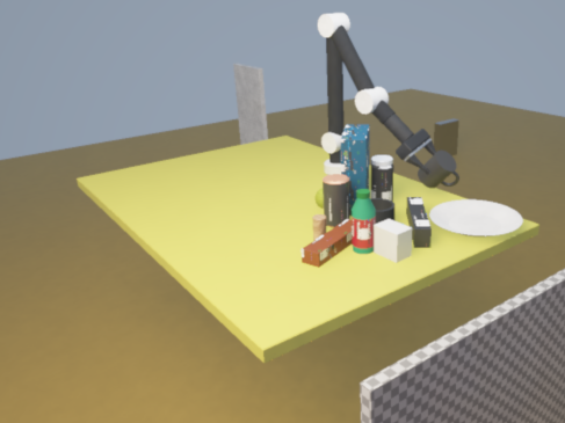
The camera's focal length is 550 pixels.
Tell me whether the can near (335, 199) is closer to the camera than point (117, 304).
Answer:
yes
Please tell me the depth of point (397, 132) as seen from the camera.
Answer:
The camera is separated from point (397, 132) by 1.48m.
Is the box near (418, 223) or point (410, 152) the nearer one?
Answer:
Of the box near (418, 223) and point (410, 152), the shallower in depth is the box near (418, 223).
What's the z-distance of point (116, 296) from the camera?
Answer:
The camera sees point (116, 296) at a depth of 2.75m.
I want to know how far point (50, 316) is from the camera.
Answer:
The distance from the camera to point (50, 316) is 2.62m.
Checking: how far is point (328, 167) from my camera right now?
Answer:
Looking through the camera, point (328, 167) is about 1.73m away.
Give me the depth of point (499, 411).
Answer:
The depth of point (499, 411) is 0.86m.
